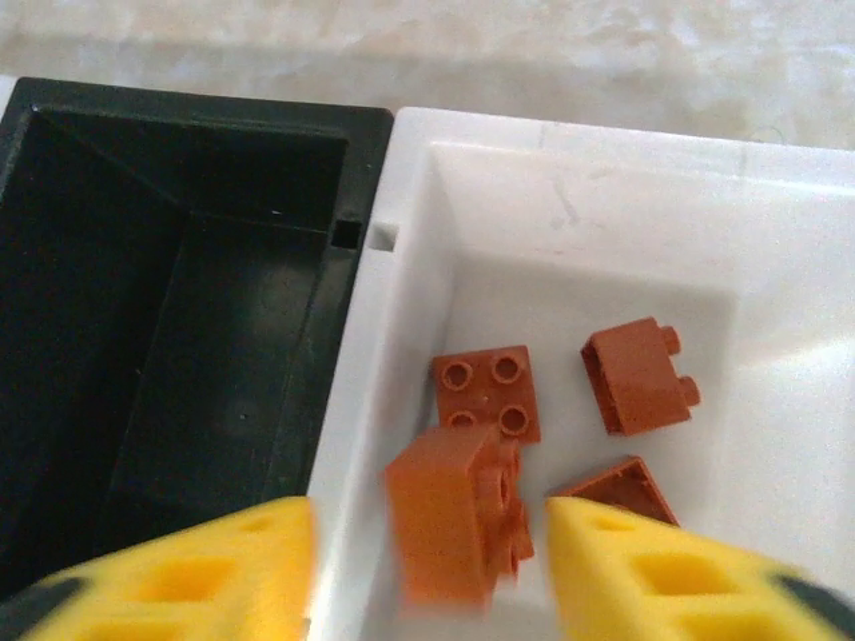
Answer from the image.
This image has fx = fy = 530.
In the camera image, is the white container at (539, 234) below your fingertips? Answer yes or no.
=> No
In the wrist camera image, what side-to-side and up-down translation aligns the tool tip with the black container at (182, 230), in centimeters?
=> left: 10.4, then up: 1.3
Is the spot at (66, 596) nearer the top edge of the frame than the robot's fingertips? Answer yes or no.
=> No
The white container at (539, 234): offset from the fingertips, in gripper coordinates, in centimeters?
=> right: 3.5, then up: 2.6, then forward: 9.3
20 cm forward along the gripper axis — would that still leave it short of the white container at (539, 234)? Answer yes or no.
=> No
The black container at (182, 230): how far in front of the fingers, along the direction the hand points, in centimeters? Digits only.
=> 14.9
